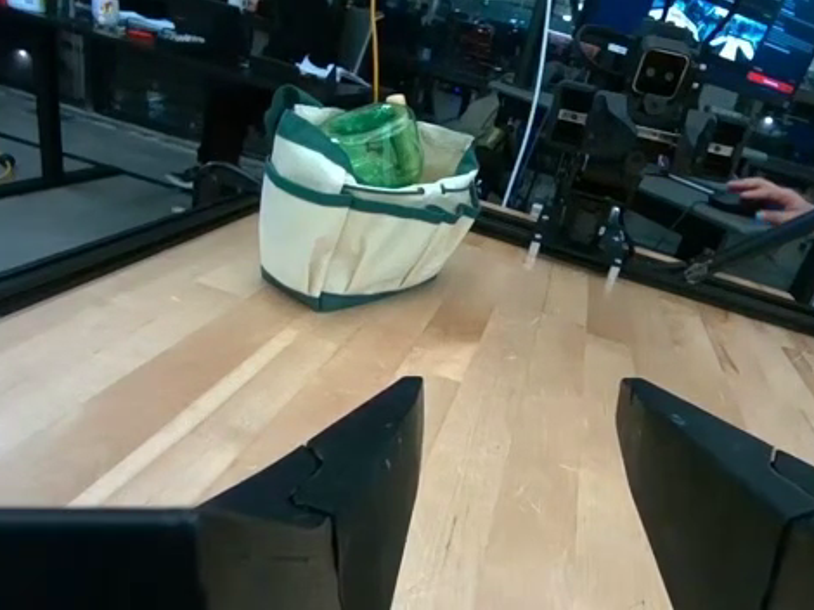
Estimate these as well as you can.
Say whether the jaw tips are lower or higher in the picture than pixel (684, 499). higher
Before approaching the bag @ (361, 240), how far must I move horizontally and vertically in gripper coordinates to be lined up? 0.096 m left / 0.050 m down
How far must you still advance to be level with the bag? 0.341 m
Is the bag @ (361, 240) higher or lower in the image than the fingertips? higher
